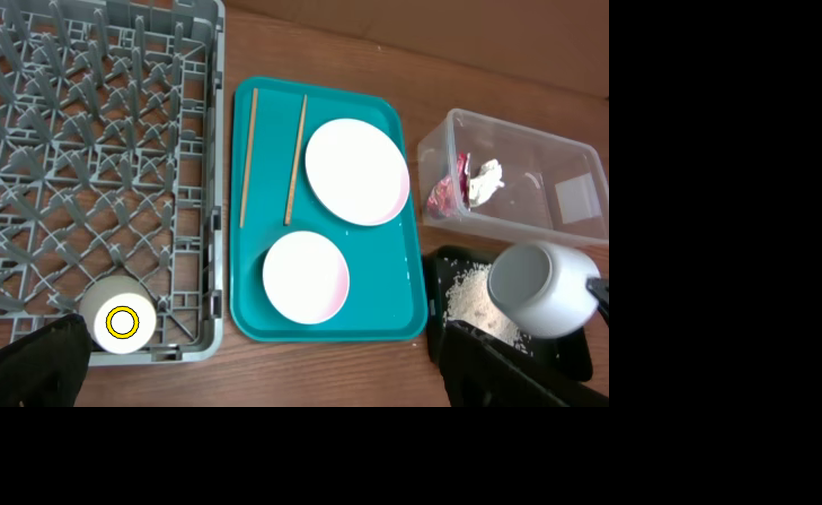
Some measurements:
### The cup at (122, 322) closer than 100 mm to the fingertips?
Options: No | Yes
No

